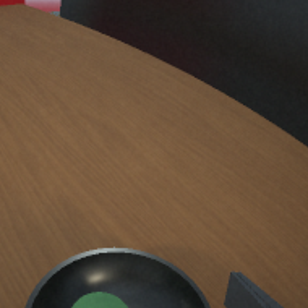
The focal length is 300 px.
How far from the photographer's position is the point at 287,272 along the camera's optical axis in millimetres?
203

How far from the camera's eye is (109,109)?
34.0cm

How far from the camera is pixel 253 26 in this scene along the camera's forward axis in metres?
0.54

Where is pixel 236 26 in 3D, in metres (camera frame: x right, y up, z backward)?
(0.176, 0.255, -0.567)

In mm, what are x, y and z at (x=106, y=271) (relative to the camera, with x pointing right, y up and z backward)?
(-26, -67, -162)

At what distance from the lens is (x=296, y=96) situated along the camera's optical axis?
524mm

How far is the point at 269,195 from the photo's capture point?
0.901ft

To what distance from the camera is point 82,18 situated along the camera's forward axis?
3.025 ft

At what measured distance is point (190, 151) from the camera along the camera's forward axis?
303mm

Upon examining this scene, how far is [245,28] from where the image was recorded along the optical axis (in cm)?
55.3

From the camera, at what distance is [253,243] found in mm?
221
